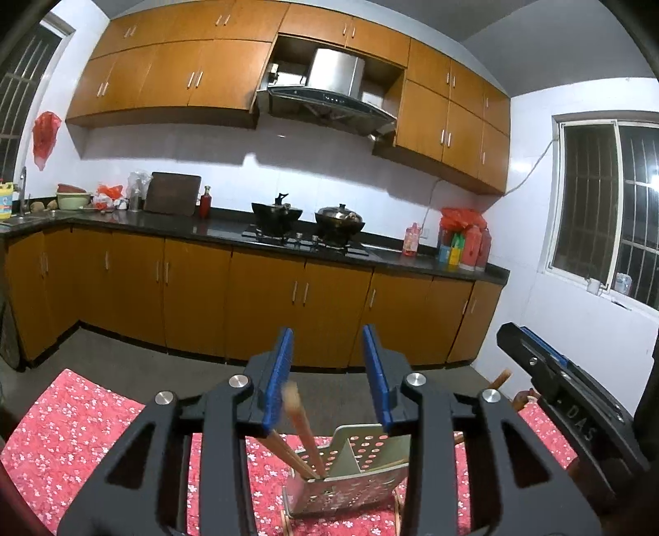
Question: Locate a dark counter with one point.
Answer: 206,231

